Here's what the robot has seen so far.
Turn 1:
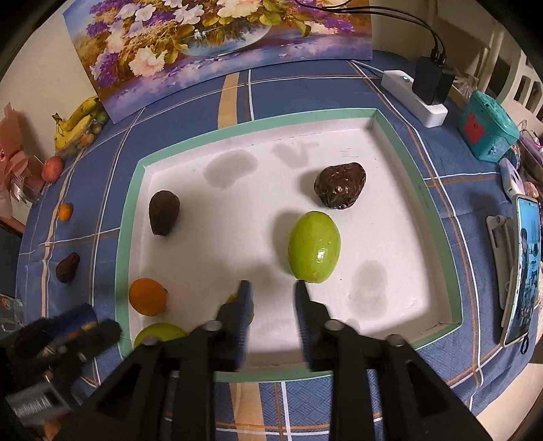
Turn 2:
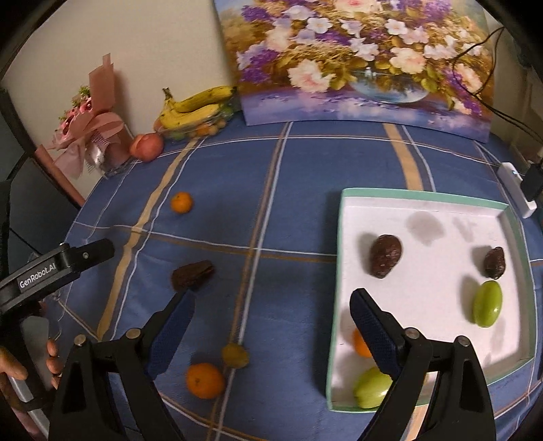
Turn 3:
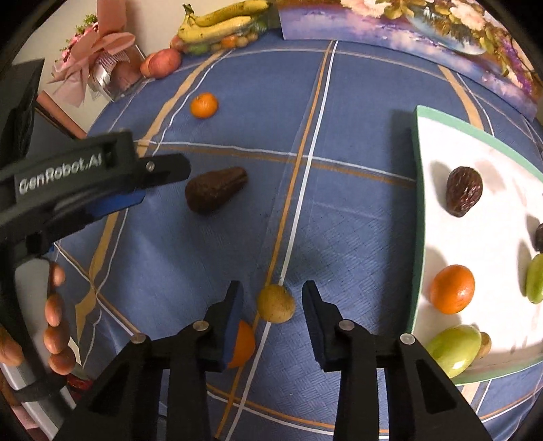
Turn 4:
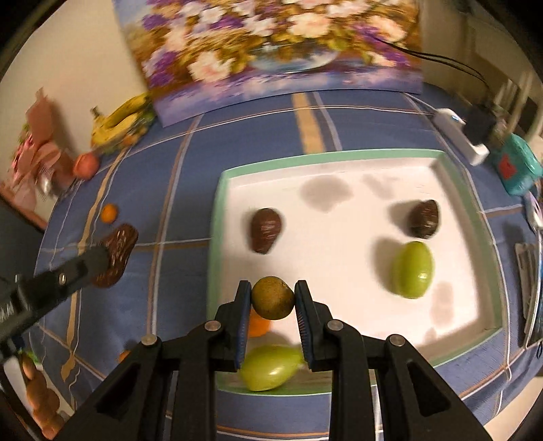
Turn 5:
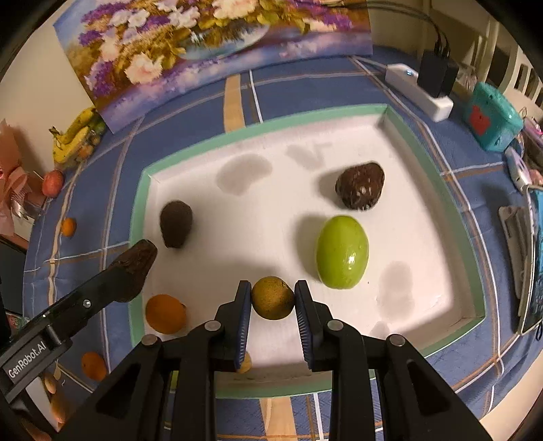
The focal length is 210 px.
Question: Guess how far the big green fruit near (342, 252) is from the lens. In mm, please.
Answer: 124 mm

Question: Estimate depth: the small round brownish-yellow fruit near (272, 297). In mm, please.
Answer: 110 mm

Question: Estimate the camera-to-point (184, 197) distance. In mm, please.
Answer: 210 mm

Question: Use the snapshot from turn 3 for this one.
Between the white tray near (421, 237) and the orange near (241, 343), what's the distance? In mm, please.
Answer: 136 mm

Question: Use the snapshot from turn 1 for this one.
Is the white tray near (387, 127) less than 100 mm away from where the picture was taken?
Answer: No

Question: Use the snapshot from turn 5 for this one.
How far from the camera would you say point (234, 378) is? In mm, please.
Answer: 138 mm

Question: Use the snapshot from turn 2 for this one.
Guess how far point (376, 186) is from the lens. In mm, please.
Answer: 252 mm

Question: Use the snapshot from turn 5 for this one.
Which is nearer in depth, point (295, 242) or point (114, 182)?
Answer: Point (295, 242)

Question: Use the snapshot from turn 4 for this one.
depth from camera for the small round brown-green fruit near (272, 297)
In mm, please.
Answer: 108 mm

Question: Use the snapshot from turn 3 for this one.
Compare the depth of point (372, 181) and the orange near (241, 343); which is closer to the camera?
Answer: The orange near (241, 343)

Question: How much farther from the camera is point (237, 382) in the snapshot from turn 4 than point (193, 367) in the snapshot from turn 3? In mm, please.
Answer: 101 mm

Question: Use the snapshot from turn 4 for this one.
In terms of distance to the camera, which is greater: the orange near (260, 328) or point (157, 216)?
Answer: Point (157, 216)

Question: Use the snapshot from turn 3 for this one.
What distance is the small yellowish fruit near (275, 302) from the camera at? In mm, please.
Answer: 126 mm

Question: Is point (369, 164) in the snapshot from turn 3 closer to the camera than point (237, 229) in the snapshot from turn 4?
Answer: Yes

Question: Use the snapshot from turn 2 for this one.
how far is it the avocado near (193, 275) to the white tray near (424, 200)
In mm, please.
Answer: 297 mm

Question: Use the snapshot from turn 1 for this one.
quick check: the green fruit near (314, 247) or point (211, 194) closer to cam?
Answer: The green fruit near (314, 247)

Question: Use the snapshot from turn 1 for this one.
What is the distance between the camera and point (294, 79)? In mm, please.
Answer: 263 mm

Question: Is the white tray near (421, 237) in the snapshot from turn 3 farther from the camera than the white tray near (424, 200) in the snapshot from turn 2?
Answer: No

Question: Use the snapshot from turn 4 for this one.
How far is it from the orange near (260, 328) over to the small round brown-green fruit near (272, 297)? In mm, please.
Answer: 64 mm

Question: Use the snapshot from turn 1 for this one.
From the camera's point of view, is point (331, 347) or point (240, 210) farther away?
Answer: Point (240, 210)

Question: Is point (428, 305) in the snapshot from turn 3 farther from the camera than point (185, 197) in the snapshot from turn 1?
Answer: No

